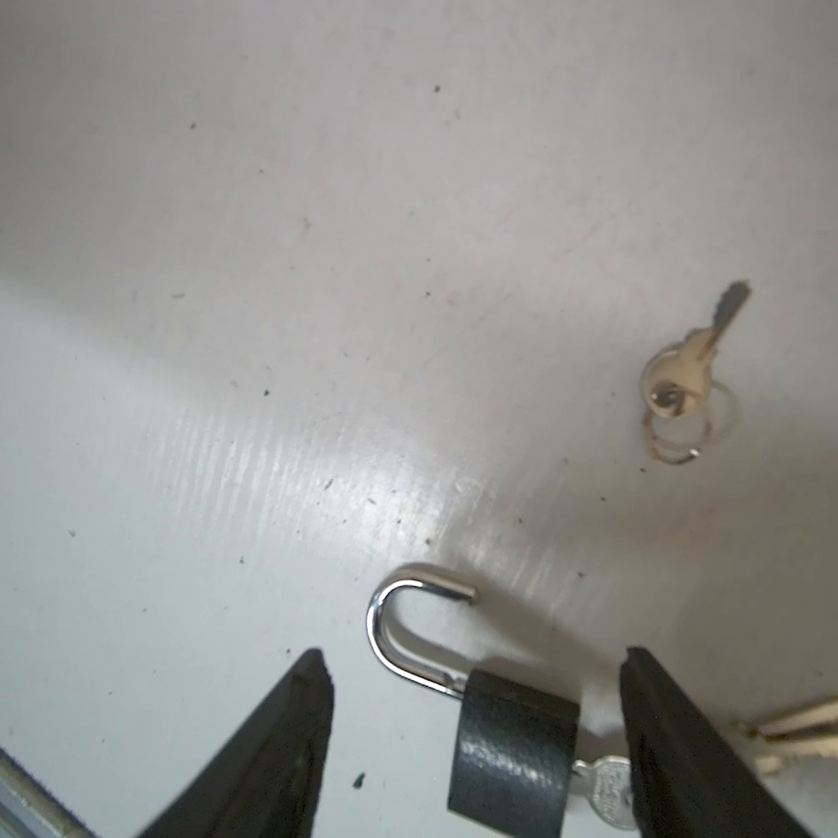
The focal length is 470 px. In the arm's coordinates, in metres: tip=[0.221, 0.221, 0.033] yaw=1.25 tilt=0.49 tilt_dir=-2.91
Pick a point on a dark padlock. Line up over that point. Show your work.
Dark padlock: at (513, 758)
Where the gripper would land: (499, 613)
Offset right in the image ≈ 0.005 m
Offset up in the image ≈ -0.030 m
Image right, in the arm's axes = (cos(yaw), sin(yaw)) = (cos(1.25), sin(1.25)) = (0.315, 0.949)
Image up, in the arm's axes = (-sin(yaw), cos(yaw)) = (-0.949, 0.315)
Move = offset right × image right + offset up × image up = 0.005 × (0.315, 0.949) + (-0.030) × (-0.949, 0.315) = (0.030, -0.005) m
Goal = tip + move = (0.221, 0.221) + (0.030, -0.005) = (0.251, 0.216) m
Length of the move = √(0.030² + (-0.005)²) = 0.030 m
Lined up already (within 0.02 m)? 0.030 ≥ 0.02, so no
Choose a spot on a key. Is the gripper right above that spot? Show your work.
Key: at (602, 781)
Where the gripper would land: (499, 613)
Offset right in the image ≈ 0.025 m
Offset up in the image ≈ -0.037 m
Image right, in the arm's axes = (cos(yaw), sin(yaw)) = (cos(1.25), sin(1.25)) = (0.315, 0.949)
Image up, in the arm's axes = (-sin(yaw), cos(yaw)) = (-0.949, 0.315)
Move = offset right × image right + offset up × image up = 0.025 × (0.315, 0.949) + (-0.037) × (-0.949, 0.315) = (0.043, 0.012) m
Goal = tip + move = (0.221, 0.221) + (0.043, 0.012) = (0.264, 0.233) m
Length of the move = √(0.043² + 0.012²) = 0.045 m
Lined up (within 0.02 m)? 0.045 ≥ 0.02, so no
